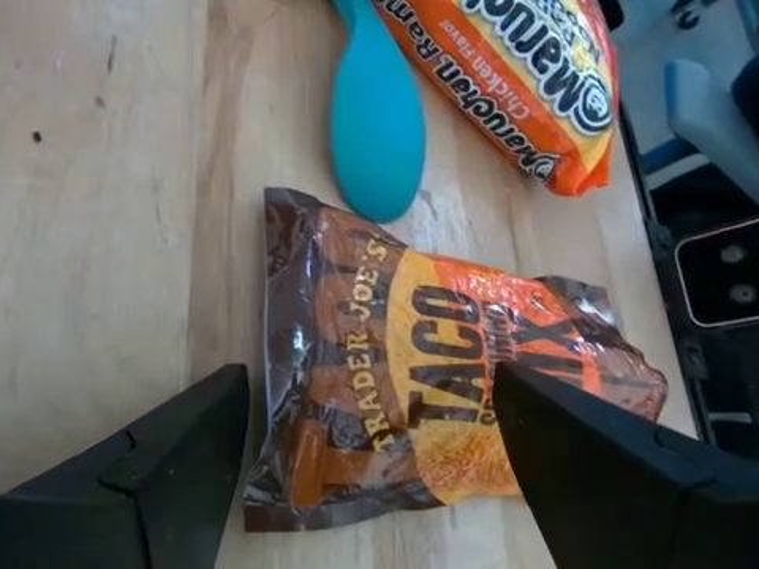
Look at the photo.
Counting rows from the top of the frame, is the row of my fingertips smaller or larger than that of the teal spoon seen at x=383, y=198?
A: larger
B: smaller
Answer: A
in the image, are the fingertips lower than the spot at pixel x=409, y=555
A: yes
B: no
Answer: B
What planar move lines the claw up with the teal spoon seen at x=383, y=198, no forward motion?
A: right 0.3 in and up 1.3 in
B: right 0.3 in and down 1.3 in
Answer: A
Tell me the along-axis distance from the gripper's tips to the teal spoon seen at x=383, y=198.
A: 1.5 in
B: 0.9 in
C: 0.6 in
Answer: A
